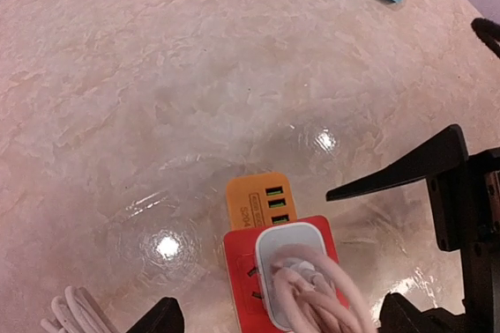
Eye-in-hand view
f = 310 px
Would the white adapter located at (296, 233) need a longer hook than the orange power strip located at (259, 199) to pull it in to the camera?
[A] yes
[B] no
B
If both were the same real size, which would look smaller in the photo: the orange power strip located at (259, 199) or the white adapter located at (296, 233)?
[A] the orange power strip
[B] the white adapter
A
